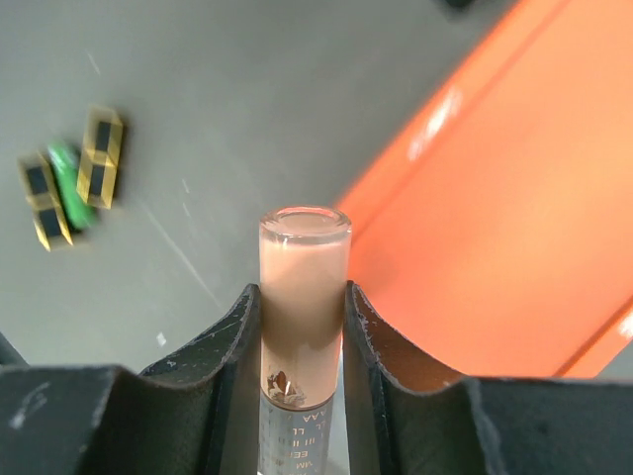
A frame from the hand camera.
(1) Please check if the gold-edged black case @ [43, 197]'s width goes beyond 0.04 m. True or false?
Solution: False
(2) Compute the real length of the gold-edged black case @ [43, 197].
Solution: About 0.082 m
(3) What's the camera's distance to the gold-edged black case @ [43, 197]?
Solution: About 0.321 m
